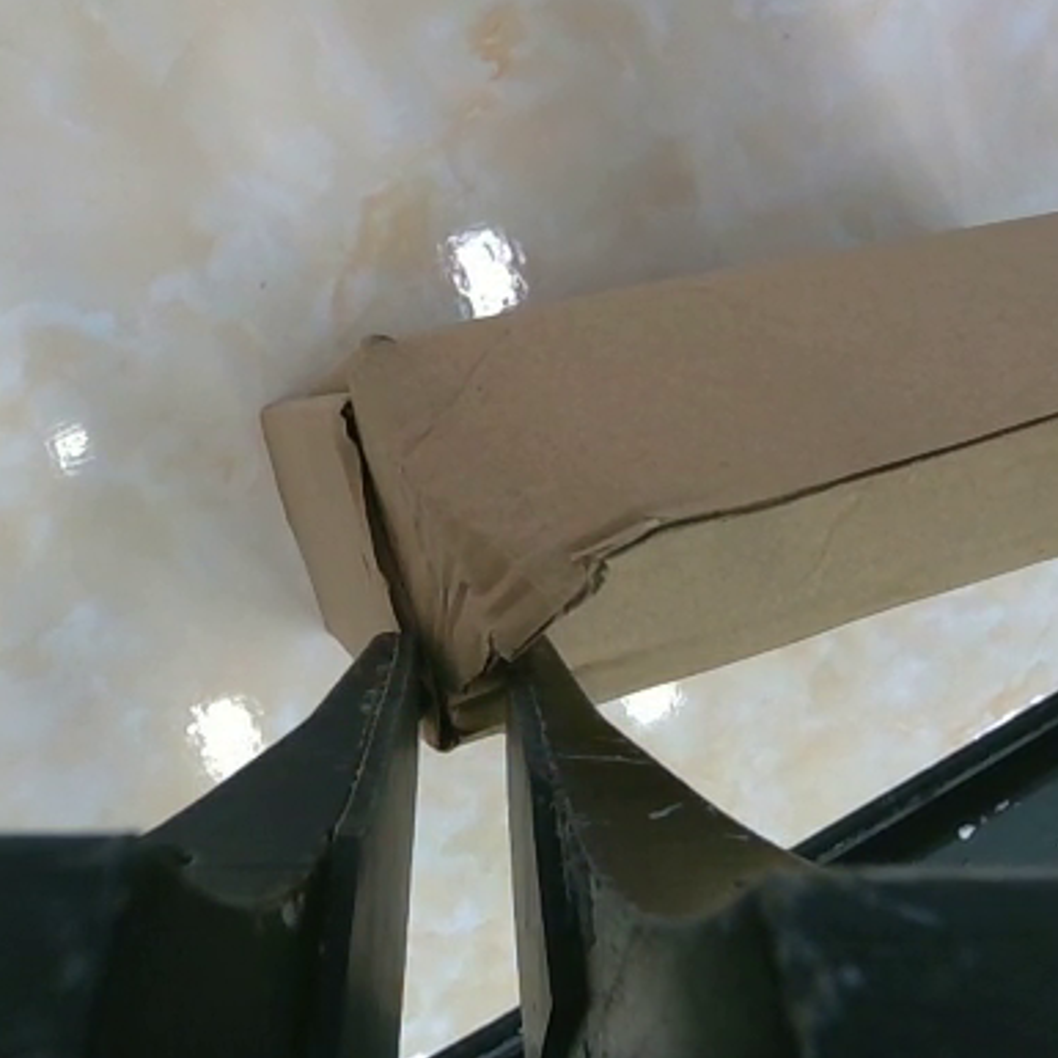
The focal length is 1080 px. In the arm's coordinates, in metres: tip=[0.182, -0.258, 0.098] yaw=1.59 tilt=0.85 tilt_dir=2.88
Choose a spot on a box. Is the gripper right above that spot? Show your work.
Box: at (677, 476)
Spot straight below the gripper: (457, 656)
Offset right in the picture ≈ 0.017 m
Offset up in the picture ≈ 0.025 m
Picture right, in the arm's axes = (cos(yaw), sin(yaw)) = (cos(1.59), sin(1.59)) = (-0.019, 1.000)
Picture up, in the arm's axes = (-sin(yaw), cos(yaw)) = (-1.000, -0.019)
Move = offset right × picture right + offset up × picture up = 0.017 × (-0.019, 1.000) + 0.025 × (-1.000, -0.019) = (-0.025, 0.017) m
New position = tip + move = (0.182, -0.258) + (-0.025, 0.017) = (0.157, -0.241) m
Length of the move = √((-0.025)² + 0.017²) = 0.030 m
Lined up (within 0.02 m)? 0.030 ≥ 0.02, so no
